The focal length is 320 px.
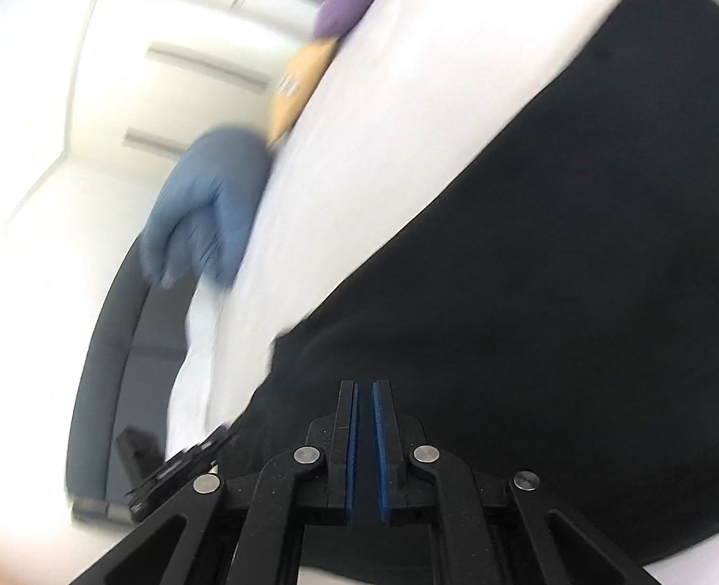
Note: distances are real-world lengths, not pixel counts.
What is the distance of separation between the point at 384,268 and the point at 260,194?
103.9 cm

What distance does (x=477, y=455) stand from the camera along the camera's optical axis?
12.0 centimetres

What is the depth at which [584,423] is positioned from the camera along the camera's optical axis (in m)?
0.087

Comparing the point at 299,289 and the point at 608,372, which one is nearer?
the point at 608,372

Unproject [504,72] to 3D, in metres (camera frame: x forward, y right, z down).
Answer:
(0.169, 0.098, -0.153)

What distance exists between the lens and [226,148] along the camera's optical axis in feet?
3.670

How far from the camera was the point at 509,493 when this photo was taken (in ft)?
0.204

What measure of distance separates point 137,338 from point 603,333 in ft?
6.575

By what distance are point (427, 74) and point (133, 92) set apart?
9.672ft

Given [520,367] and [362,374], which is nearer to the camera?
[520,367]

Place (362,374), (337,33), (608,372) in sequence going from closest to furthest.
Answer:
(608,372) < (362,374) < (337,33)

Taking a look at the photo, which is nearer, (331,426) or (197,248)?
(331,426)

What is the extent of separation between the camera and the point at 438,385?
0.150 m

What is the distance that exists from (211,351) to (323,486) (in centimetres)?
139.6

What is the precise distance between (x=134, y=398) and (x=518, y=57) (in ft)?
6.288

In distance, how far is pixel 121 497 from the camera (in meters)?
1.058

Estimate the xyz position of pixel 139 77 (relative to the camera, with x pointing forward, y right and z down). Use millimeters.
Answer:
(1757, -1804, -1808)

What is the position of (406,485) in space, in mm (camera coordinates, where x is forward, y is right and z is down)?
(70, 12, 48)

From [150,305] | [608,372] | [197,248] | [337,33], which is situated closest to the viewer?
[608,372]

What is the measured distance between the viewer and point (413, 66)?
0.994 feet

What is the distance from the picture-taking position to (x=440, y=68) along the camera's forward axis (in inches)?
9.74

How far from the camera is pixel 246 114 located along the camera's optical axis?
230.8 cm

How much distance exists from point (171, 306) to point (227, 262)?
946 millimetres
